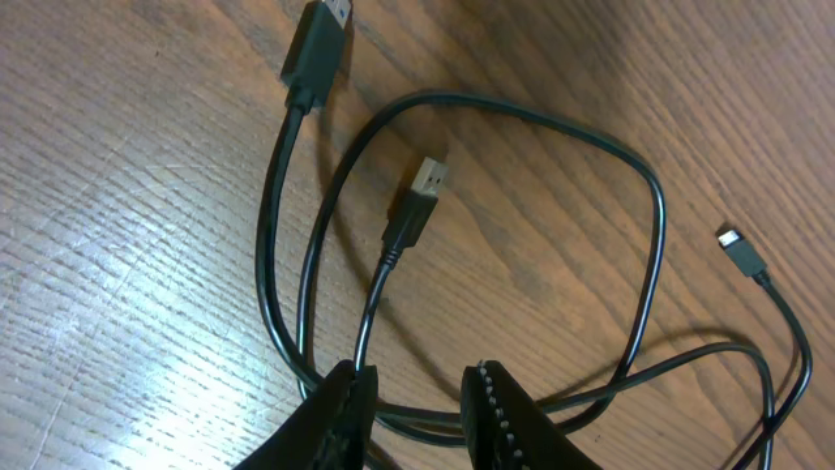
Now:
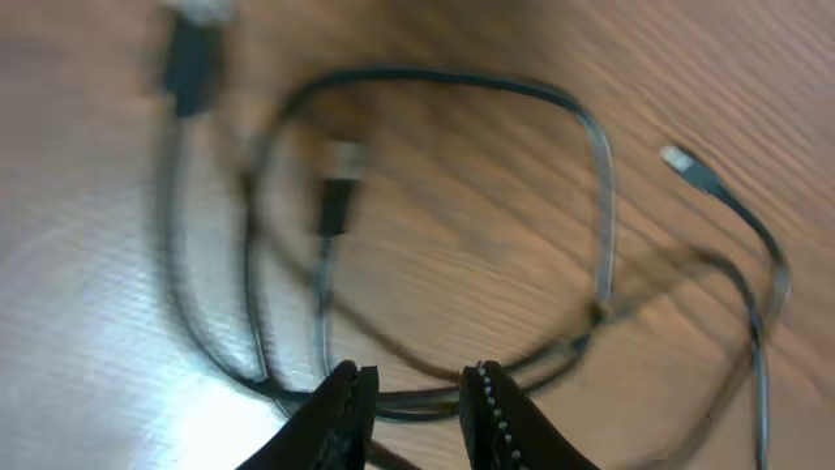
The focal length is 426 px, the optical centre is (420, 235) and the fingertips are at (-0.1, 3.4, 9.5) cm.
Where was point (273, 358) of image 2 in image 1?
[316, 351]
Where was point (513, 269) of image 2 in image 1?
[555, 313]
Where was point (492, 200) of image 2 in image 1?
[550, 242]
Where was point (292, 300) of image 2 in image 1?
[346, 300]
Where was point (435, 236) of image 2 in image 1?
[490, 266]
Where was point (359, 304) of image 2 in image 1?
[409, 318]
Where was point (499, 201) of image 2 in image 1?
[556, 245]
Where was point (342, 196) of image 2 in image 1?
[424, 212]
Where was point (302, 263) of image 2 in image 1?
[364, 266]
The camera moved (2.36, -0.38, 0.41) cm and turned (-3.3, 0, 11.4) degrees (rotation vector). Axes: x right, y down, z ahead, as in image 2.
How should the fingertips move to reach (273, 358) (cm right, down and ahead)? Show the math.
In image 1: (316, 351)
Lens distortion: small
With the camera's turn undone = (316, 351) rotated by (3.3, 0, -11.4) degrees = (340, 343)
Parallax in x = 340 − 273 = 67 px
Pixels from centre = 340 − 420 = -80 px
Depth = (focal length × move right − pixels from centre × move ahead) / parallax = (426 × 2.36 − (-80) × 0.41) / 67 = (1005.36 − (-32.8)) / 67 = 1038.16 / 67 = 15.5 cm
Right of the camera = (x − centre x) × depth / focal length = (273 − 420) × 15.5 / 426 = -5.3 cm
Down from the camera = (y − centre y) × depth / focal length = (358 − 235) × 15.5 / 426 = 4.5 cm
From the fingertips = (right, down, depth) − fingertips = (-5.3, 4.5, 15.5) − (-0.1, 3.4, 9.5) = (-5.2, 1.1, 6.0) cm
Between the fingers? no
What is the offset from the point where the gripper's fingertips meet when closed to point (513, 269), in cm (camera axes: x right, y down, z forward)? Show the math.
In image 1: (555, 313)
Lens distortion: small
With the camera's turn undone = (555, 313) rotated by (3.3, 0, -11.4) degrees = (564, 260)
Parallax in x = 564 − 513 = 51 px
Pixels from centre = 564 − 420 = 144 px
Depth = (focal length × move right − pixels from centre × move ahead) / parallax = (426 × 2.36 − 144 × 0.41) / 51 = (1005.36 − 59.04) / 51 = 946.32 / 51 = 18.6 cm
Right of the camera = (x − centre x) × depth / focal length = (513 − 420) × 18.6 / 426 = 4.1 cm
Down from the camera = (y − centre y) × depth / focal length = (269 − 235) × 18.6 / 426 = 1.5 cm
From the fingertips = (right, down, depth) − fingertips = (4.1, 1.5, 18.6) − (-0.1, 3.4, 9.5) = (4.2, -1.9, 9.1) cm
Between the fingers? no
